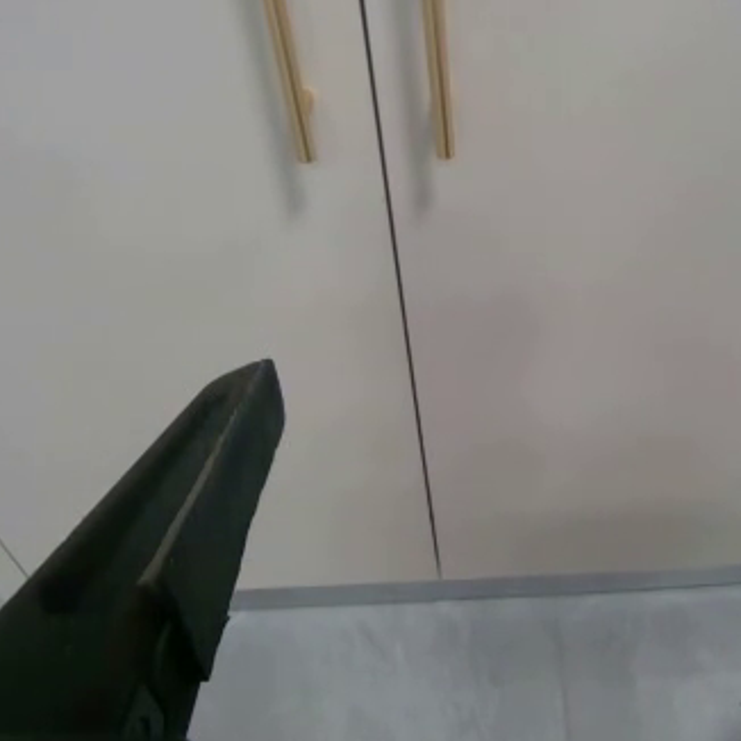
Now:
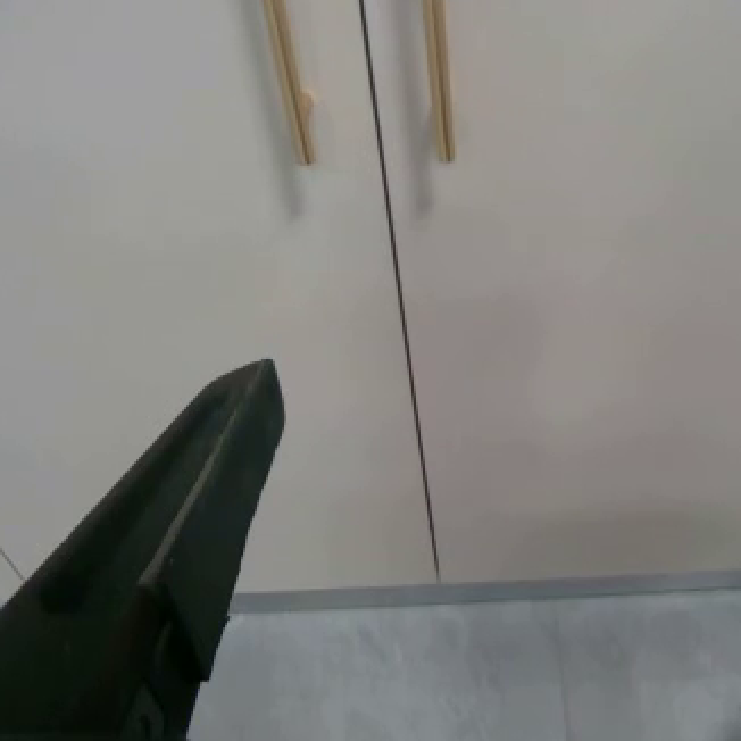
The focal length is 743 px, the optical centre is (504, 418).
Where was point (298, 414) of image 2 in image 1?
[298, 415]
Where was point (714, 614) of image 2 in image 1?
[714, 612]
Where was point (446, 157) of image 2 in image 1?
[445, 155]
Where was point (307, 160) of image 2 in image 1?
[308, 157]
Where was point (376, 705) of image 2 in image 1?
[377, 703]
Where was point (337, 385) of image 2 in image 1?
[338, 382]
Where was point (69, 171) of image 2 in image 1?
[71, 170]
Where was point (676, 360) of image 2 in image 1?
[675, 357]
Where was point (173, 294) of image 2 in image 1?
[175, 292]
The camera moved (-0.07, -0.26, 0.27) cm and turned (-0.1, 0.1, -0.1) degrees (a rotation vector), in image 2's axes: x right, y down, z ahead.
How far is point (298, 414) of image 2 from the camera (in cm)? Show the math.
In image 1: (298, 415)
Lens distortion: small
With the camera's turn undone = (298, 415) rotated by (0.1, -0.1, 0.1) degrees = (297, 413)
Shift in x = 297 − 298 = -1 px, too small to triangulate
Depth by eye ≈ 57.4 cm
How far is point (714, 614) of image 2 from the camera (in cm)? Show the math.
In image 1: (714, 612)
Lens distortion: small
With the camera's turn undone = (714, 612) rotated by (0.1, -0.1, 0.1) degrees = (712, 611)
Shift in y = 611 − 614 = -3 px, too small to triangulate
Depth by eye ≈ 81.6 cm
